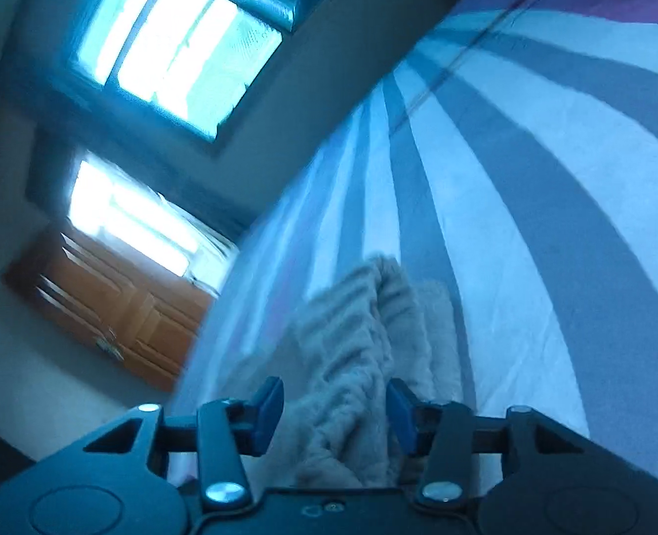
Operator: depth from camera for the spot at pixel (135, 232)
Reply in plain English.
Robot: It's roughly 280 cm from the lens.
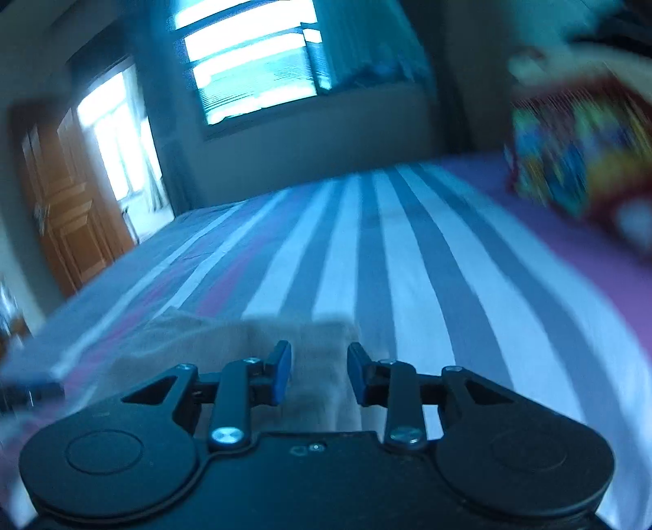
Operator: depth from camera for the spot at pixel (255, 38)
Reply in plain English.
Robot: It's roughly 156 cm from the lens.
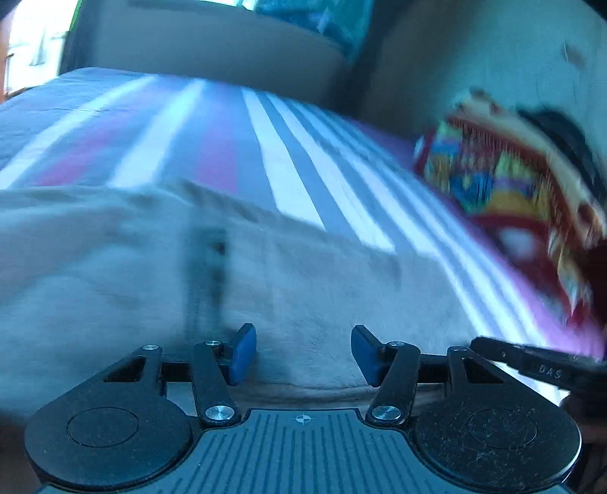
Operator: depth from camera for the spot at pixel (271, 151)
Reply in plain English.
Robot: It's roughly 47 cm from the lens.
